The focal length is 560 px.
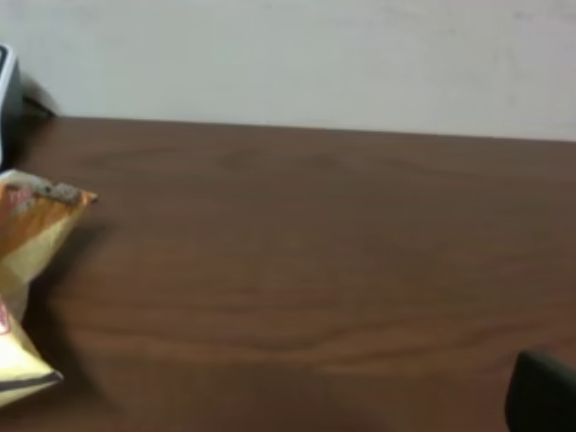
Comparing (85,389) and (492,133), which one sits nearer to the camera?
(85,389)

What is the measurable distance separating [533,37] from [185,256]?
41.9 cm

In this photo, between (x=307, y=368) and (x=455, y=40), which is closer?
(x=307, y=368)

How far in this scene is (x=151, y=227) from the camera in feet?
1.382

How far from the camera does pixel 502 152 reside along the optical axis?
0.600m

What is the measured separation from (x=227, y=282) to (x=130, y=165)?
187mm

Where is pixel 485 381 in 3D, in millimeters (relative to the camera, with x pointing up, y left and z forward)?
(-92, -108, 331)

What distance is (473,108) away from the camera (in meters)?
0.619

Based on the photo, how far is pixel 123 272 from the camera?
37.3 centimetres

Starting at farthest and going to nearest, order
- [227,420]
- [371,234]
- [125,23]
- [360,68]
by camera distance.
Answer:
[360,68] → [125,23] → [371,234] → [227,420]

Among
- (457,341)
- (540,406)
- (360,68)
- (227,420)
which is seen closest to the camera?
(540,406)

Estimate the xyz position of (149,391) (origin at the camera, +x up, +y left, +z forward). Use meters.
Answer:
(-0.093, 0.074, 0.292)

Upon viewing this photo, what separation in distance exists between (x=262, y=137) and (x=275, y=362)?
30.7 cm

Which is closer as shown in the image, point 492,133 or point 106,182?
point 106,182

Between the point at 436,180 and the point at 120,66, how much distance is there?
33.2cm

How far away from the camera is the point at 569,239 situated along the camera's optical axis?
0.471 metres

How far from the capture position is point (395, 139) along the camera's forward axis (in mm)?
606

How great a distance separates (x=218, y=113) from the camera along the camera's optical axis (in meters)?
0.597

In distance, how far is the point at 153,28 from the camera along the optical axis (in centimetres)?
54.6

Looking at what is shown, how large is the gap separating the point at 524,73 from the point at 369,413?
43.9 centimetres

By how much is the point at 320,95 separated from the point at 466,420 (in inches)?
14.85

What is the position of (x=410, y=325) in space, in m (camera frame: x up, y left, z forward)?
(-0.068, -0.074, 0.362)

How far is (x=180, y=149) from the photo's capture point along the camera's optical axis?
21.26 inches
